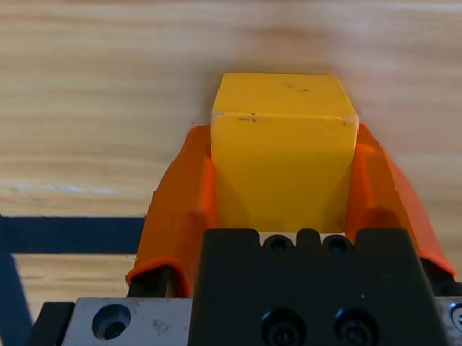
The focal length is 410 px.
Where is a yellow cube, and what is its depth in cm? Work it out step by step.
Position in the image: (283, 129)
Edges: (211, 150), (353, 154)
Apparent span = sqrt((353 - 211)**2 + (154 - 150)**2) = 142 px
Actual span ~ 4.0 cm
Depth = focal length * actual span / apparent span = 410 * 4.0 / 142 = 11.5 cm
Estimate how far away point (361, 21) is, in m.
0.139
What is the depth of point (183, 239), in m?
0.092
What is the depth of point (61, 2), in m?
0.140
